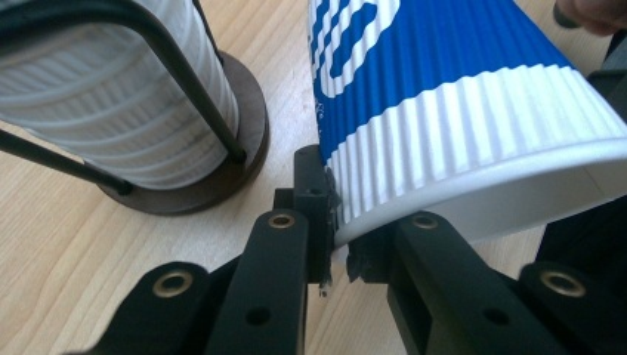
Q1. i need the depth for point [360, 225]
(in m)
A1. 0.083 m

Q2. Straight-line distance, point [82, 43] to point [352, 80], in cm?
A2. 7.1 cm

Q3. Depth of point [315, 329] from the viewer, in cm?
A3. 16.4 cm

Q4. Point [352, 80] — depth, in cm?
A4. 9.5 cm

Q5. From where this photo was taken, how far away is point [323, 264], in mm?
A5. 88 mm

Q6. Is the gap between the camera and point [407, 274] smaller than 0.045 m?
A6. no

